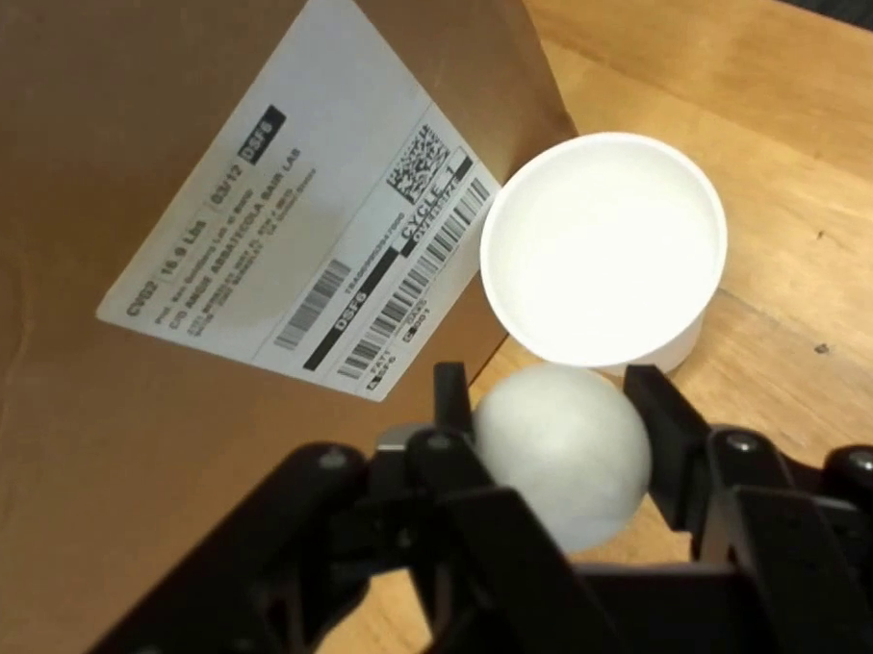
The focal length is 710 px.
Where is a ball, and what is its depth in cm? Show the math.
Location: (560, 436)
Opposite edges: (504, 381), (633, 514)
Span in the image = √((633 - 504)² + (514 - 381)²) = 185 px
Actual span ≈ 3.8 cm
Depth = focal length × actual span / span in the image = 710 × 3.8 / 185 = 14.6 cm
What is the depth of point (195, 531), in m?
0.259
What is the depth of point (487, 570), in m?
0.086
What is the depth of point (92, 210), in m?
0.157
